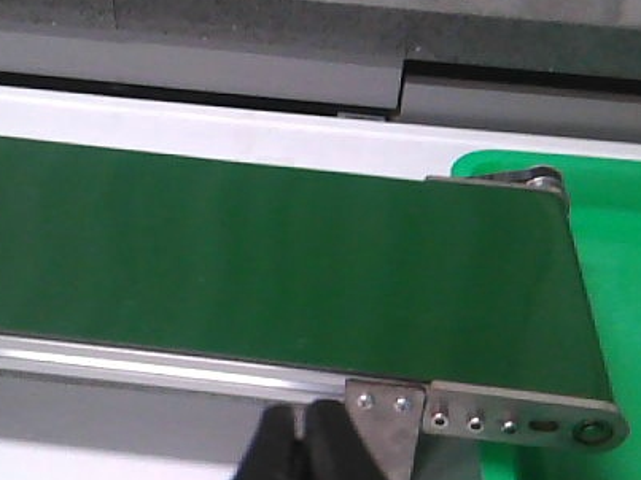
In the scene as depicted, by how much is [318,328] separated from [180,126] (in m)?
0.315

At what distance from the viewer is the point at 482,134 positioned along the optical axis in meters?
0.633

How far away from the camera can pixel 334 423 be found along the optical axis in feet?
0.342

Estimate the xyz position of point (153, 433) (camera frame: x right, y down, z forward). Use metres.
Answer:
(-0.082, 0.095, 0.382)

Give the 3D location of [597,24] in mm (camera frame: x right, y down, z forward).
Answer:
(197, -153, 568)

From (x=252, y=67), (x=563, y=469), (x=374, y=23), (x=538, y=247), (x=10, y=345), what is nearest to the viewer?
(x=10, y=345)

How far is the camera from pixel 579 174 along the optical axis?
1.778 feet

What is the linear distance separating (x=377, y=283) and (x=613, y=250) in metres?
0.225

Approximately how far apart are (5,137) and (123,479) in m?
0.213

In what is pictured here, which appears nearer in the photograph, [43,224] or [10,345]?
[10,345]

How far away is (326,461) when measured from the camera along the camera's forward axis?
0.093 metres

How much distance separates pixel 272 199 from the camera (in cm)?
42.4

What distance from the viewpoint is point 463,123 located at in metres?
0.644

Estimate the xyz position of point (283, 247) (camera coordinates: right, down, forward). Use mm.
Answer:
(-18, 4, 391)

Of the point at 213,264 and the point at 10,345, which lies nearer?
the point at 10,345

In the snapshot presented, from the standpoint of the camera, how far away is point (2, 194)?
410mm

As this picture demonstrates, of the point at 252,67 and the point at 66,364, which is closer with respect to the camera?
the point at 66,364

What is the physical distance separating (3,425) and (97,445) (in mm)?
49

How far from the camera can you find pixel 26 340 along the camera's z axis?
0.333 meters

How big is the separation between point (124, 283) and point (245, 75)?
307 mm

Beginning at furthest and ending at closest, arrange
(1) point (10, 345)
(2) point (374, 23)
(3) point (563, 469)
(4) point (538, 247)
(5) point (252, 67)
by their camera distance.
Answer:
(5) point (252, 67), (2) point (374, 23), (4) point (538, 247), (3) point (563, 469), (1) point (10, 345)

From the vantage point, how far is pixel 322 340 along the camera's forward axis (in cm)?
34.1

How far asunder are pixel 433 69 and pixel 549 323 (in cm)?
31.1
